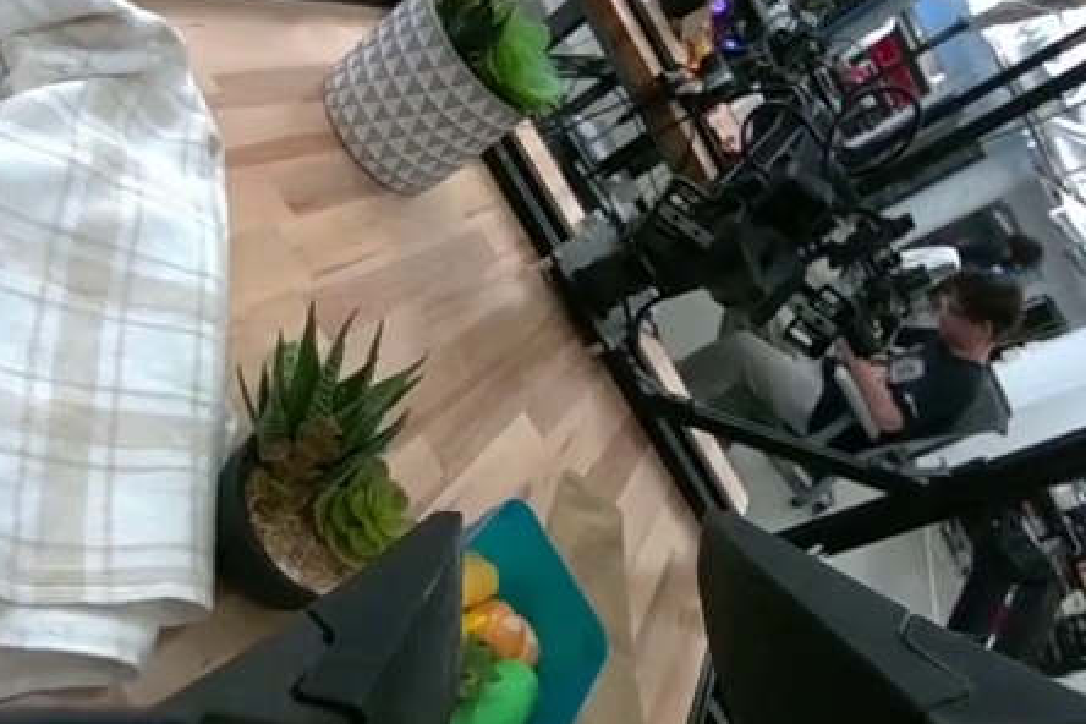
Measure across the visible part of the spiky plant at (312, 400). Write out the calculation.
True size: about 6.6 cm
Edge pixels: (274, 354), (363, 461)
Size in the image = sqrt((363 - 274)^2 + (461 - 354)^2) = 139 px
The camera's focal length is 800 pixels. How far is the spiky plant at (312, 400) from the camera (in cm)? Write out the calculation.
Depth = focal length * true size / size in the image = 800 * 6.6 / 139 = 38.0 cm
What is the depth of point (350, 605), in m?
0.076
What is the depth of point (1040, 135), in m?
4.495
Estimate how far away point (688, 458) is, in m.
0.916
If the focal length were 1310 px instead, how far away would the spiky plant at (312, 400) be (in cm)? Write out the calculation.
Depth = focal length * true size / size in the image = 1310 * 6.6 / 139 = 62.2 cm
